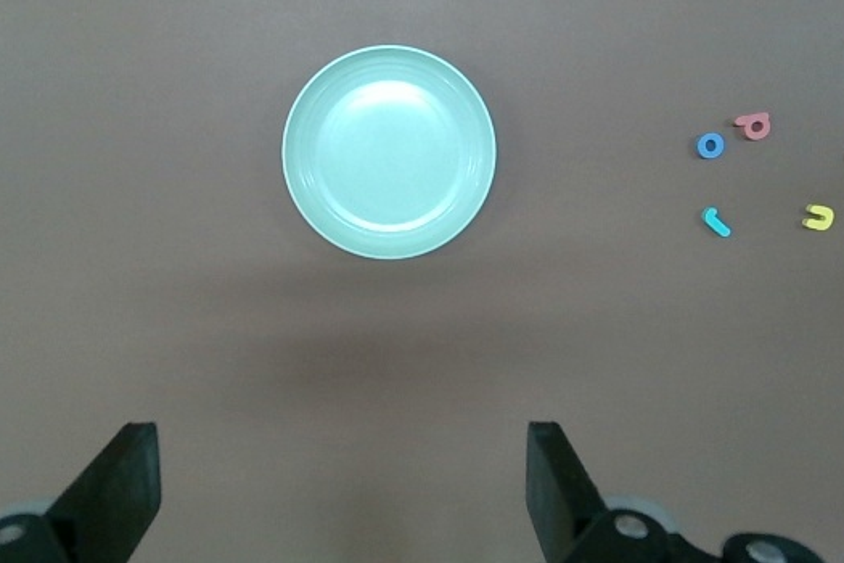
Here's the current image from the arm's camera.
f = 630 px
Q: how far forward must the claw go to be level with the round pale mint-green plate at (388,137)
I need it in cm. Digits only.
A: 44
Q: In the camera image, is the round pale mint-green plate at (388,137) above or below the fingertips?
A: above
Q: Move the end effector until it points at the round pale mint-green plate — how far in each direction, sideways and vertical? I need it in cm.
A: right by 1 and up by 8
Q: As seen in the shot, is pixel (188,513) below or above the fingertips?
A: below
